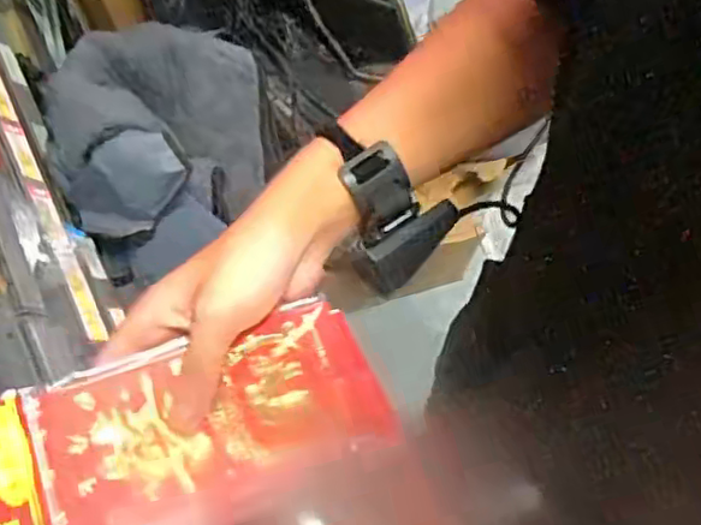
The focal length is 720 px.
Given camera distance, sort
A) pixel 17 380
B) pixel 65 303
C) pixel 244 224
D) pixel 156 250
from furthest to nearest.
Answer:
pixel 156 250
pixel 65 303
pixel 17 380
pixel 244 224

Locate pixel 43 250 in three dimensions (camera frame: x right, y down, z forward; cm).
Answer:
(-36.5, -1.4, 85.3)

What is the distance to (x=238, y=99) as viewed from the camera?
126.9cm

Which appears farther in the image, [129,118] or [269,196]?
[129,118]

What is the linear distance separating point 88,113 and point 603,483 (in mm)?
1062

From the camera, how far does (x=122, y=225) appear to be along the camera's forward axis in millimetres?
1142

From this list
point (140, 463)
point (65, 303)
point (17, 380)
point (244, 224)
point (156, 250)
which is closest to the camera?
point (140, 463)

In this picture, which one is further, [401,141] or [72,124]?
[72,124]

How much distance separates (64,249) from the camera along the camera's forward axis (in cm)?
86.8

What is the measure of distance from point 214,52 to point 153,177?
0.306 meters

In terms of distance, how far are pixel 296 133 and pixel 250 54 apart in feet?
0.567

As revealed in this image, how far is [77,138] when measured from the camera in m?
1.188

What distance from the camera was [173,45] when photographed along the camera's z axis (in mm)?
1302

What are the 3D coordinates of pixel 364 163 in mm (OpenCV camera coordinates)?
(8, -57, 418)

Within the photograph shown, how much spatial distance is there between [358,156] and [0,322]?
0.457 metres

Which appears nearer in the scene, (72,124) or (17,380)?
(17,380)

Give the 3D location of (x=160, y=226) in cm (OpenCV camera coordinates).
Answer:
(-31.0, -5.9, 116.9)

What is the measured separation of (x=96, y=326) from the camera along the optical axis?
0.899m

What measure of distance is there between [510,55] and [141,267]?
0.879 meters

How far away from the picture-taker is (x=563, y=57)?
39.2cm

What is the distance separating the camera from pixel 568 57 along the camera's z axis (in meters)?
0.392

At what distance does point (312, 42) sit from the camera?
1319 mm

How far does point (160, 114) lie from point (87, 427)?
3.179ft
